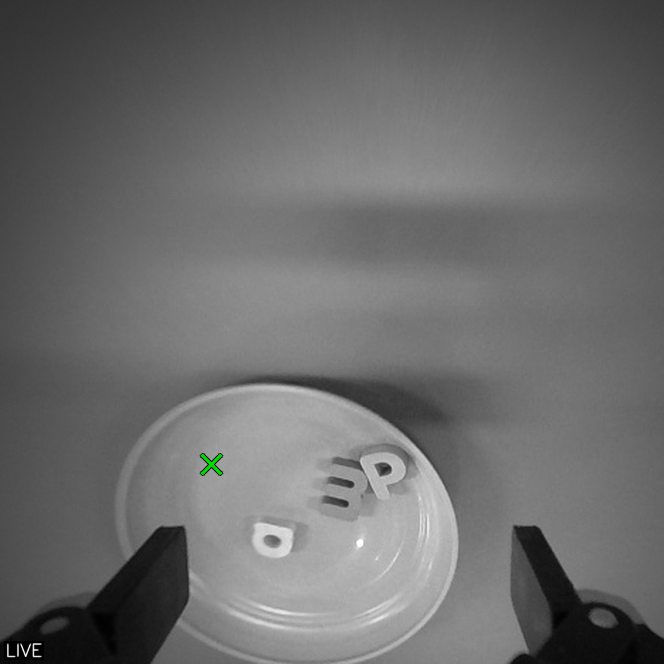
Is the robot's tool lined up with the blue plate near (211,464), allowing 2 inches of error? no
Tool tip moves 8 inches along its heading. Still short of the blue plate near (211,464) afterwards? no
